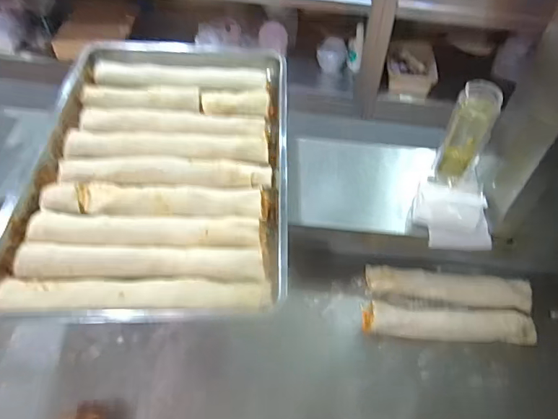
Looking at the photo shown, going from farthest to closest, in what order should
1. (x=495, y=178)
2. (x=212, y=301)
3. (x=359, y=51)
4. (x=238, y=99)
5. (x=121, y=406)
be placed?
(x=359, y=51) > (x=238, y=99) > (x=495, y=178) > (x=121, y=406) > (x=212, y=301)

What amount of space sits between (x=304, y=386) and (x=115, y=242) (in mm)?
357

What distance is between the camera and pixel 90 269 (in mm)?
626

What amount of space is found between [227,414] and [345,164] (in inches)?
18.07

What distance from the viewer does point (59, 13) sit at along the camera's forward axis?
8.194 feet

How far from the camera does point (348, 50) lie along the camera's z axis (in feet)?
7.46

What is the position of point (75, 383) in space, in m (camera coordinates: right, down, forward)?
(-0.300, 0.260, 0.685)

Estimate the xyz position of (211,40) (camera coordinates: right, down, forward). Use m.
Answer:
(-0.321, -0.823, 2.233)

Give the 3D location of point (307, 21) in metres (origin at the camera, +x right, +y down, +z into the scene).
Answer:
(0.151, -0.971, 2.311)

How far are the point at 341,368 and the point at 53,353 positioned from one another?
44.4 centimetres

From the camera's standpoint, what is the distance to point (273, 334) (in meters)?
0.71

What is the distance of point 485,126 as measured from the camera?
2.199 feet

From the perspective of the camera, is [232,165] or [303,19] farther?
[303,19]

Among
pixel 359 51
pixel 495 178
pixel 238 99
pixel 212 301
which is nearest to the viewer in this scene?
pixel 212 301

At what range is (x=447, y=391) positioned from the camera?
0.68m

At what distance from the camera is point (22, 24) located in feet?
7.98

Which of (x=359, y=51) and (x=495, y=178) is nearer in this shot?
(x=495, y=178)

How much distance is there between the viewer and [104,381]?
0.69 metres

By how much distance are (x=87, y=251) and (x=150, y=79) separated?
387 mm

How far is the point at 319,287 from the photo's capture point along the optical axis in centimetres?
76.6

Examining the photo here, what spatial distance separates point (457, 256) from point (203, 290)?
18.22 inches

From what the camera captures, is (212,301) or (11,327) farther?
(11,327)

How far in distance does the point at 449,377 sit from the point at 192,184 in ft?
1.70
